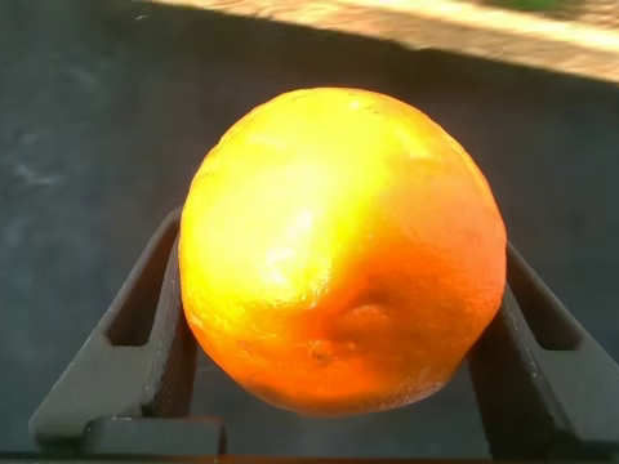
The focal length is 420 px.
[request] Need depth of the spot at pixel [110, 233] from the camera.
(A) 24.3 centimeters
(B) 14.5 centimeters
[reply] (A) 24.3 centimeters
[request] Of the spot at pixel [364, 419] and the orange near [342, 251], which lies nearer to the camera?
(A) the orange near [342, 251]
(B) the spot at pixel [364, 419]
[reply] (A) the orange near [342, 251]
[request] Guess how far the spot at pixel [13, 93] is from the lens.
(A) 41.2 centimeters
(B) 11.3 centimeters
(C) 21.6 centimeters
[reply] (C) 21.6 centimeters
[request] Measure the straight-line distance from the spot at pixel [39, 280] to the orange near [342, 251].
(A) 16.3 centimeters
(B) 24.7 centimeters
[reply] (B) 24.7 centimeters
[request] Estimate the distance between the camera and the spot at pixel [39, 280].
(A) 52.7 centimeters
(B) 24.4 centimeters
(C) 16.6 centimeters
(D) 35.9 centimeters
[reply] (B) 24.4 centimeters
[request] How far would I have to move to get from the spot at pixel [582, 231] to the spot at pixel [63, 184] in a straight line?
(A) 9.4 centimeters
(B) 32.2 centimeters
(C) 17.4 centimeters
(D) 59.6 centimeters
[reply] (B) 32.2 centimeters
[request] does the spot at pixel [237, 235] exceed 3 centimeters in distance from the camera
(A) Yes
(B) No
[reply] (A) Yes
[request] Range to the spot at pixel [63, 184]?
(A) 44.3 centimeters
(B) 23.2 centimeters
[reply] (B) 23.2 centimeters
